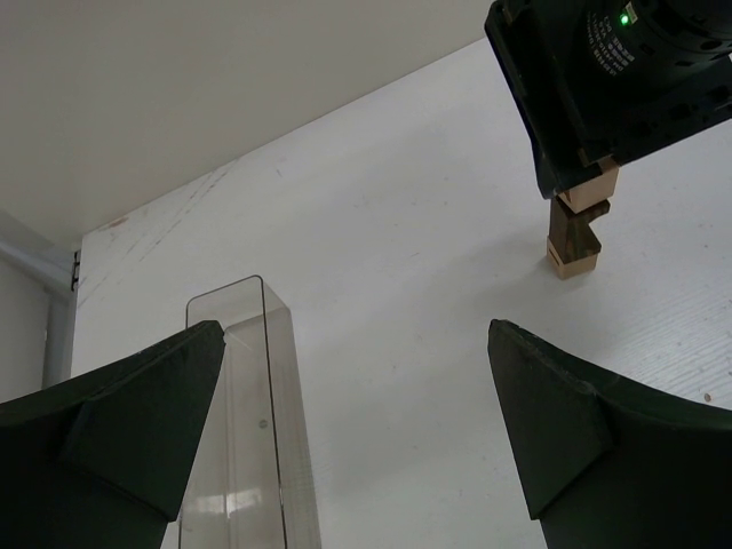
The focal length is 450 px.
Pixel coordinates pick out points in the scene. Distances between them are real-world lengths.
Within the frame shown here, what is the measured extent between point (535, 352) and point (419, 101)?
0.503m

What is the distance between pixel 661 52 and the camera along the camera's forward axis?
16.4cm

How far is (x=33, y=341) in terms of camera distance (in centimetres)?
59.1

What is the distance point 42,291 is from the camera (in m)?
0.654

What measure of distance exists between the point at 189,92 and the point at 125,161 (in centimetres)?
12.4

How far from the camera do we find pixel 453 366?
0.365 meters

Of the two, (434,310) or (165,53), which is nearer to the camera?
(434,310)

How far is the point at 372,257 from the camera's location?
44.7 cm

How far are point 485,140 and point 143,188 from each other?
437 millimetres

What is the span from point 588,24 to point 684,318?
246 mm

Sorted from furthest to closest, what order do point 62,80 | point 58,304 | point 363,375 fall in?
point 58,304 > point 62,80 > point 363,375

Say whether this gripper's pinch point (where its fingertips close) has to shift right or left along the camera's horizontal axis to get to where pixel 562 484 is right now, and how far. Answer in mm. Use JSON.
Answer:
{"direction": "right", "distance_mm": 46}

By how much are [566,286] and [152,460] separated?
346 millimetres

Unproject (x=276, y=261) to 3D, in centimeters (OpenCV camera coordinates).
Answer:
(-10.0, -2.1, 48.2)

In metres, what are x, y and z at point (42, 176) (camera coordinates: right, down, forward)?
(-0.390, -0.124, 0.528)

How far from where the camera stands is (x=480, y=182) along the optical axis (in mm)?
457

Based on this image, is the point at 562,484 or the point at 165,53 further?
the point at 165,53

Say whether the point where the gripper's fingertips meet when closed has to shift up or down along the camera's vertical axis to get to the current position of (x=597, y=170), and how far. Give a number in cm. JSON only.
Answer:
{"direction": "up", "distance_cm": 7.3}

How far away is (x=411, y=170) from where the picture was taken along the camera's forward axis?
0.493m

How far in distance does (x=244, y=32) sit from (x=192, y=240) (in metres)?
0.241

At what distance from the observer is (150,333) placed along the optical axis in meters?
0.483

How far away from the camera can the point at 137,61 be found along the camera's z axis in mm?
465

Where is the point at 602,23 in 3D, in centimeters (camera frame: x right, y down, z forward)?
(9.3, -10.3, 17.7)

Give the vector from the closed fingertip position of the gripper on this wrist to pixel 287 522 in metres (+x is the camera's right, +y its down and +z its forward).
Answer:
(-0.047, 0.140, 0.139)

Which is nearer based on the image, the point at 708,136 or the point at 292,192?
the point at 708,136

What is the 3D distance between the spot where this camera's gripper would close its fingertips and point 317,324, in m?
0.281

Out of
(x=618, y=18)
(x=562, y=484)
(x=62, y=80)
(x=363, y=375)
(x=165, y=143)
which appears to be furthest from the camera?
(x=165, y=143)
